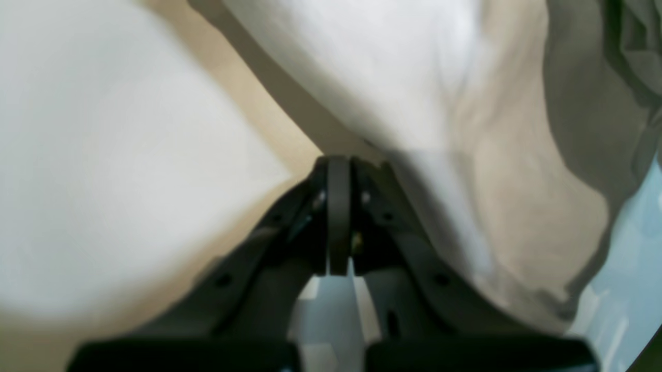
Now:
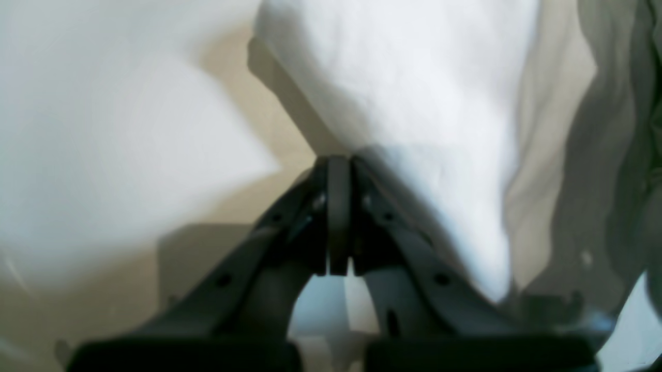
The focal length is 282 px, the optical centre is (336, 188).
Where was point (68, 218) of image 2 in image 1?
out of view
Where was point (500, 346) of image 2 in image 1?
on the gripper
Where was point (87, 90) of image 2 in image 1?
out of view
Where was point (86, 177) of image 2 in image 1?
out of view
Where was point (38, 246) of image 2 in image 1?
out of view
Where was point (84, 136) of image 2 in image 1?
out of view
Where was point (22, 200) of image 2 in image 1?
out of view
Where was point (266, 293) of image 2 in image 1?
on the gripper
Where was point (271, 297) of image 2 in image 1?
on the gripper
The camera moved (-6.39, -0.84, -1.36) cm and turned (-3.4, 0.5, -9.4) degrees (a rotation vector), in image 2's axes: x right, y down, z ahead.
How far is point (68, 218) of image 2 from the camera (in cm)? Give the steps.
Same point in image 1: out of view, so can't triangulate
Depth by eye ≈ 13.4 cm
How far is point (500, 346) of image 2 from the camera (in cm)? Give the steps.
Same point in image 1: it moves with the camera, so can't triangulate
Depth by eye ≈ 3.9 cm
